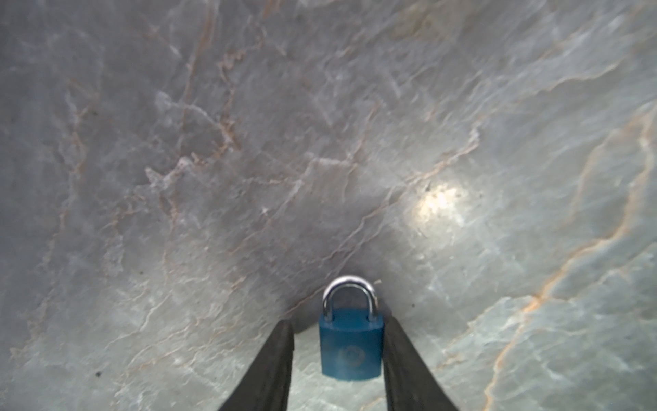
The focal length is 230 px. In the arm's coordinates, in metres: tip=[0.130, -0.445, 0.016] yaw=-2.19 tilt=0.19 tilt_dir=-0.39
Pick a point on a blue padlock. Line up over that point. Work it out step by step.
Blue padlock: at (350, 327)
Going straight down, the gripper lands at: (330, 335)
Error right in the image ≈ 0.008 m
Error up in the image ≈ 0.008 m
Image right, in the arm's axes = (cos(yaw), sin(yaw)) = (cos(-2.19), sin(-2.19)) = (-0.580, -0.814)
Image up, in the arm's axes = (-sin(yaw), cos(yaw)) = (0.814, -0.580)
Move = error right * image right + error up * image up = 0.008 * (-0.580, -0.814) + 0.008 * (0.814, -0.580) = (0.002, -0.011) m
New position = tip + move = (0.130, -0.445) + (0.002, -0.011) = (0.132, -0.456) m
Distance to move = sqrt(0.002^2 + (-0.011)^2) = 0.011 m
Already lined up (within 0.02 m)? 0.011 < 0.02, so yes
